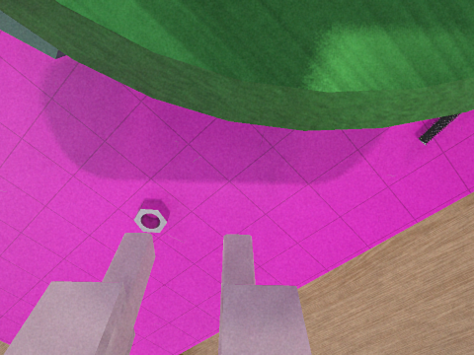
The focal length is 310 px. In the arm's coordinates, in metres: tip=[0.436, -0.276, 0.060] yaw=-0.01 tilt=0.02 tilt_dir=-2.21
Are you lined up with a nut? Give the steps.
Nut: pixel (150, 222)
Going straight down, the gripper lands at: (202, 177)
Offset right in the picture ≈ -0.031 m
Offset up in the picture ≈ -0.029 m
Picture right, in the arm's axes = (cos(yaw), sin(yaw)) = (cos(-0.01), sin(-0.01)) = (1.000, -0.010)
Picture up, in the arm's axes = (-sin(yaw), cos(yaw)) = (0.010, 1.000)
Move = offset right × picture right + offset up × picture up = -0.031 × (1.000, -0.010) + (-0.029) × (0.010, 1.000) = (-0.031, -0.029) m
Target = tip + move = (0.436, -0.276) + (-0.031, -0.029) = (0.405, -0.305) m
Distance to move = √((-0.031)² + (-0.029)²) = 0.042 m
Lined up (within 0.02 m)? 0.042 ≥ 0.02, so no
